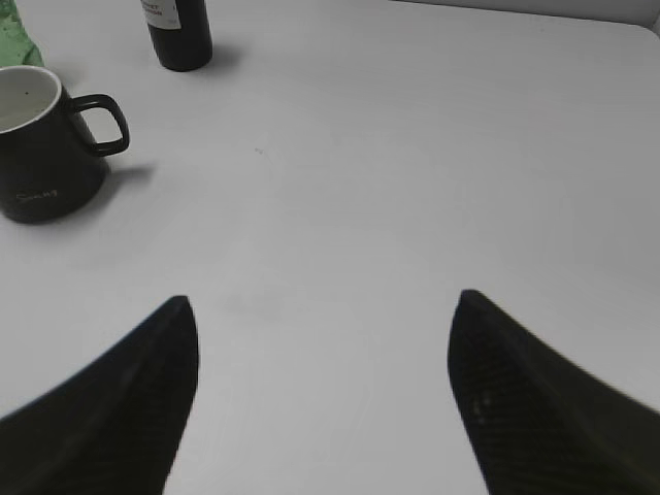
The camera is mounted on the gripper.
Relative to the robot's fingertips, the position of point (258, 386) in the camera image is lower.
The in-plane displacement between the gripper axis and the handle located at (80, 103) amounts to 18 centimetres left and 0 centimetres up.
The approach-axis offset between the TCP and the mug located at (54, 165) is 26 centimetres.
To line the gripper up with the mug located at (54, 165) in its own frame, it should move 19 centimetres left and 4 centimetres down.
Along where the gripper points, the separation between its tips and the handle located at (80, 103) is 29 centimetres.
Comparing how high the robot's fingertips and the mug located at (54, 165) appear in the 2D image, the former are lower.
